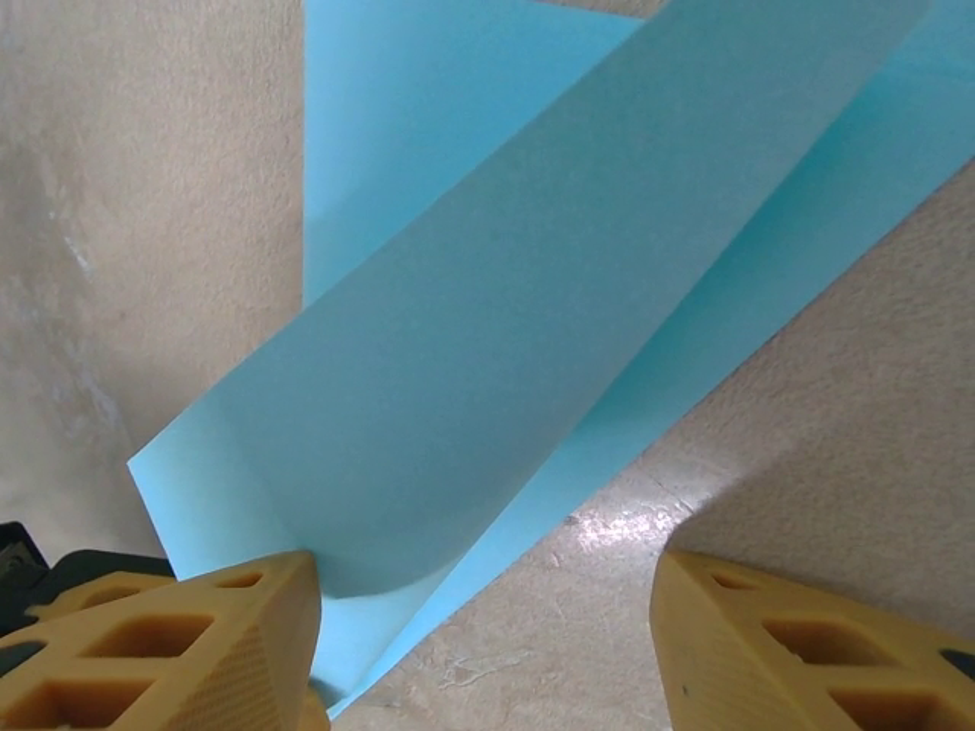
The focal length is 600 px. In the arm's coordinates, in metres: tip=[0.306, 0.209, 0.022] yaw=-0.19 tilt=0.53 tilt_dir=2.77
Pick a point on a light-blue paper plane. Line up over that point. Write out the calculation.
Light-blue paper plane: pixel (570, 209)
Spot straight below the gripper: (518, 541)
Gap right in the image ≈ 0.010 m
Gap up in the image ≈ 0.057 m
Image right, in the arm's axes = (cos(yaw), sin(yaw)) = (cos(-0.19), sin(-0.19)) = (0.982, -0.189)
Image up, in the arm's axes = (-sin(yaw), cos(yaw)) = (0.189, 0.982)
Move = gap right × image right + gap up × image up = 0.010 × (0.982, -0.189) + 0.057 × (0.189, 0.982) = (0.021, 0.054) m
Target = tip + move = (0.306, 0.209) + (0.021, 0.054) = (0.327, 0.263) m
Distance to move = √(0.021² + 0.054²) = 0.058 m
Lined up before moving (within 0.02 m)? 0.058 ≥ 0.02, so no
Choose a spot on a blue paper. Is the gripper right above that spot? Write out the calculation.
Blue paper: pixel (387, 422)
Spot straight below the gripper: (518, 541)
Gap right in the image ≈ -0.012 m
Gap up in the image ≈ 0.027 m
Image right, in the arm's axes = (cos(yaw), sin(yaw)) = (cos(-0.19), sin(-0.19)) = (0.982, -0.189)
Image up, in the arm's axes = (-sin(yaw), cos(yaw)) = (0.189, 0.982)
Move = gap right × image right + gap up × image up = -0.012 × (0.982, -0.189) + 0.027 × (0.189, 0.982) = (-0.007, 0.029) m
Target = tip + move = (0.306, 0.209) + (-0.007, 0.029) = (0.299, 0.238) m
Distance to move = √((-0.007)² + 0.029²) = 0.030 m
Lined up (within 0.02 m)? 0.030 ≥ 0.02, so no
